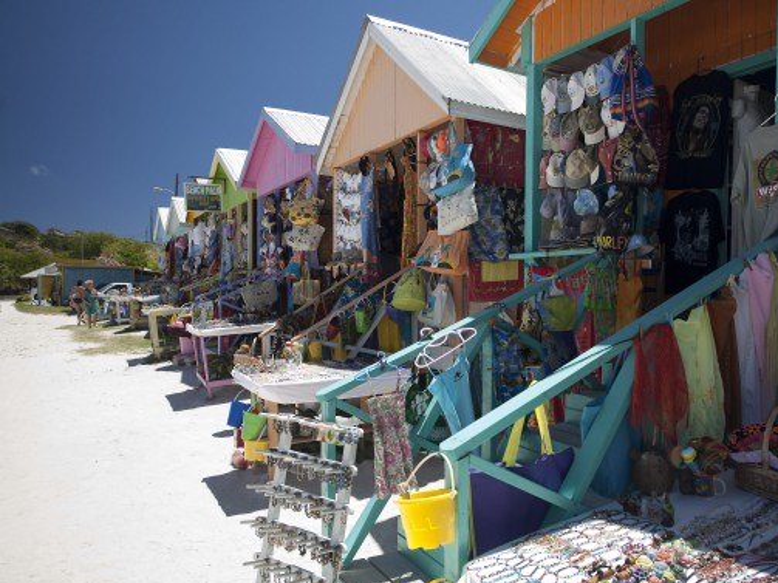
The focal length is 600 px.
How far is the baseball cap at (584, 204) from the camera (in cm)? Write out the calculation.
Endpoints: (585, 188), (585, 217)
Physical size: about 28.1 cm
Apparent size = 217 - 188 = 29 px
Depth = focal length * physical size / apparent size = 600 * 28.1 / 29 = 581.4 cm
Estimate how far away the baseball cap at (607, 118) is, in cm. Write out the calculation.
Endpoints: (605, 99), (618, 136)
Physical size: about 37.2 cm
Apparent size = sqrt((618 - 605)^2 + (136 - 99)^2) = 39 px
Depth = focal length * physical size / apparent size = 600 * 37.2 / 39 = 572.3 cm
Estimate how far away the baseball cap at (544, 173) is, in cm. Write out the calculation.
Endpoints: (545, 152), (543, 190)
Physical size: about 41.7 cm
Apparent size = sqrt((545 - 543)^2 + (190 - 152)^2) = 38 px
Depth = focal length * physical size / apparent size = 600 * 41.7 / 38 = 658.4 cm
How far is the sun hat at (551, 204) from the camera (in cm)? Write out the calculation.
Endpoints: (551, 188), (551, 219)
Physical size: about 33.2 cm
Apparent size = 219 - 188 = 31 px
Depth = focal length * physical size / apparent size = 600 * 33.2 / 31 = 642.6 cm
